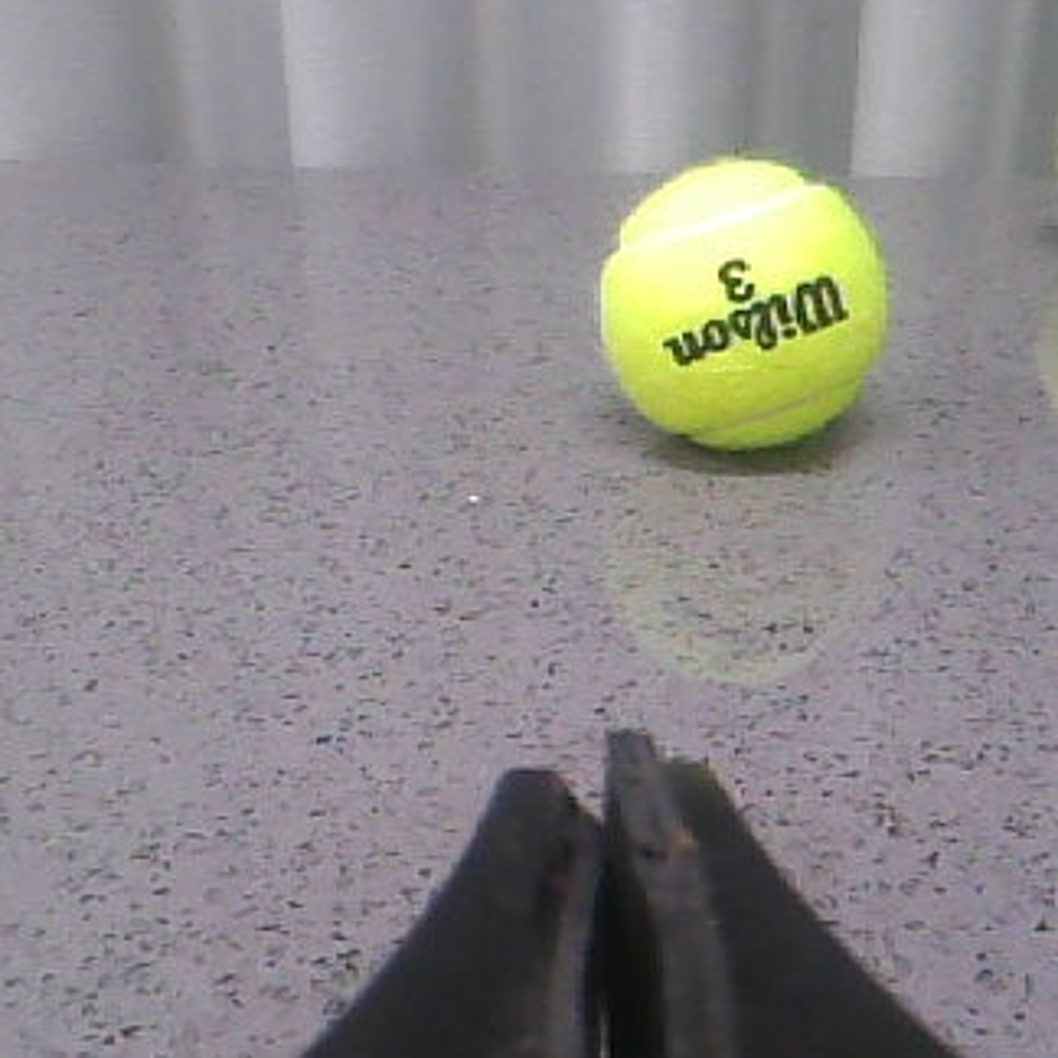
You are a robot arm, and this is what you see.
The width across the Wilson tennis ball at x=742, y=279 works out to 0.065 m.
